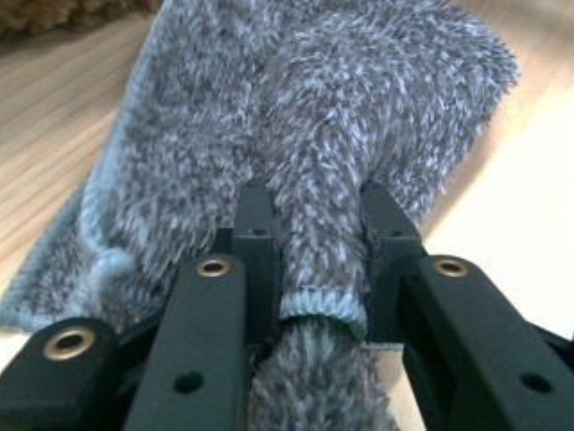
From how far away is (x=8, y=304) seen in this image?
9.5 cm

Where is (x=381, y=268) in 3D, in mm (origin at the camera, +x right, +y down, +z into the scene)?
(19, 11, 79)

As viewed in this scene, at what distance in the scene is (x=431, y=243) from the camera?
0.120m

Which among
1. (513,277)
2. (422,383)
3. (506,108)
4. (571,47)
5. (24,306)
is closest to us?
(422,383)

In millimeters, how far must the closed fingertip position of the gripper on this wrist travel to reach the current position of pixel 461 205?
64

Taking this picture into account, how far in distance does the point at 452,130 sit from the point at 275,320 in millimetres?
78

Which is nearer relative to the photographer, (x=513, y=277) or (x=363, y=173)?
(x=363, y=173)

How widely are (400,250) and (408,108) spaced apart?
49 mm

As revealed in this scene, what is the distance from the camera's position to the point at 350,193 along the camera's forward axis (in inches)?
3.60

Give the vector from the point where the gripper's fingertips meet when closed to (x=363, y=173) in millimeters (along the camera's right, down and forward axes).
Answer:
(15, -6, -10)

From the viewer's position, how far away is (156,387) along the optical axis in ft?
0.164

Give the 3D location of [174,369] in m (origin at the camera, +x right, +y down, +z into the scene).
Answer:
(-0.015, 0.021, 0.052)

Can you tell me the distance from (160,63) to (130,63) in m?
0.047

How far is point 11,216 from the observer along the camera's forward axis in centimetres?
11.8

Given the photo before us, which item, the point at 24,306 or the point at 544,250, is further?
the point at 544,250

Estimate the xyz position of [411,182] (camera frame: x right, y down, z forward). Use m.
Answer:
(0.035, -0.009, 0.110)

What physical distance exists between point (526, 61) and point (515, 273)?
0.120 meters

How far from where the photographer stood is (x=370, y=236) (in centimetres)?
8.3

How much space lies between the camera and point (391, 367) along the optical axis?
3.70 inches

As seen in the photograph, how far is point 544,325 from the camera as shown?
0.378 ft

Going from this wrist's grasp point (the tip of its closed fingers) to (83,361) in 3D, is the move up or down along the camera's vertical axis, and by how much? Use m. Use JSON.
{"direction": "down", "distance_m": 0.026}

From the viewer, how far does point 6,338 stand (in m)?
0.095

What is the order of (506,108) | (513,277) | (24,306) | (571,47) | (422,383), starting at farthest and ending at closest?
(571,47)
(506,108)
(513,277)
(24,306)
(422,383)

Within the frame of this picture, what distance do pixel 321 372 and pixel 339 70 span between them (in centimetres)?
7.9

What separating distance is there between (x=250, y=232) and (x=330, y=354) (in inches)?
1.12

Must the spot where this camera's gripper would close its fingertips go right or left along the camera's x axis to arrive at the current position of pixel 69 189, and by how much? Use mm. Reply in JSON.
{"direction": "left", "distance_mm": 75}

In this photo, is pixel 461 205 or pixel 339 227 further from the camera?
pixel 461 205
